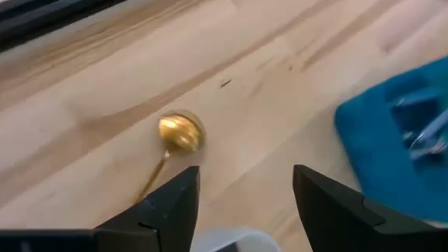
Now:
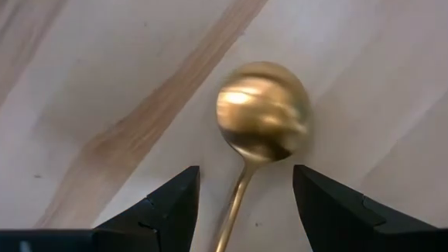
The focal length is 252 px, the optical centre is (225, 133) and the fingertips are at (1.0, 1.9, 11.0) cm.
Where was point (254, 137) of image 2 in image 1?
[173, 144]
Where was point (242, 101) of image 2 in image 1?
[173, 125]
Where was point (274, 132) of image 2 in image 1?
[184, 144]
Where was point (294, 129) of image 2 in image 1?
[195, 147]
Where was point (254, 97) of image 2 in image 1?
[179, 125]
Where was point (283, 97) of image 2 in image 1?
[193, 131]
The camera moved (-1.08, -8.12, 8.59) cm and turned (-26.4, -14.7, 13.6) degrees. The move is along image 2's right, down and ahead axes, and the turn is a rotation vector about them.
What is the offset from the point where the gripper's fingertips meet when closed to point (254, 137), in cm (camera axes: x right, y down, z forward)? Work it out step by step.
Same point in image 1: (173, 144)
Lens distortion: small
With the camera's turn undone = (173, 144) rotated by (26.4, 14.7, -13.6) degrees = (227, 28)
Disparity in y = 28 − 137 = -109 px
Pixels from centre = 28 − 133 = -105 px
Depth = (focal length × move down − pixels from centre × move ahead) ÷ disparity = (252 × (-8.12) − (-105) × 8.59) ÷ (-109) = (-2046.24 − (-901.95)) ÷ (-109) = -1144.29 ÷ (-109) = 10.5 cm
Right of the camera = (x − centre x) × depth ÷ focal length = (254 − 225) × 10.5 ÷ 252 = 1.2 cm
Down from the camera = (y − centre y) × depth ÷ focal length = (137 − 133) × 10.5 ÷ 252 = 0.2 cm
Offset = (right, down, depth) − fingertips = (1.2, 0.2, 10.5) − (1.0, 1.9, 11.0) = (0.2, -1.7, -0.5) cm
Is that point where the fingertips would close? maybe
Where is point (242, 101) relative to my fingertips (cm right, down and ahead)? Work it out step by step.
Same point in image 1: (173, 125)
Lens distortion: small
With the camera's turn undone = (173, 125) rotated by (26.4, 14.7, -13.6) degrees = (221, 6)
Disparity in y = 6 − 101 = -95 px
Pixels from centre = 6 − 133 = -127 px
Depth = (focal length × move down − pixels from centre × move ahead) ÷ disparity = (252 × (-8.12) − (-127) × 8.59) ÷ (-95) = (-2046.24 − (-1090.93)) ÷ (-95) = -955.31 ÷ (-95) = 10.1 cm
Right of the camera = (x − centre x) × depth ÷ focal length = (242 − 225) × 10.1 ÷ 252 = 0.7 cm
Down from the camera = (y − centre y) × depth ÷ focal length = (101 − 133) × 10.1 ÷ 252 = -1.3 cm
Offset = (right, down, depth) − fingertips = (0.7, -1.3, 10.1) − (1.0, 1.9, 11.0) = (-0.3, -3.2, -0.9) cm
Is that point where the fingertips would close? no
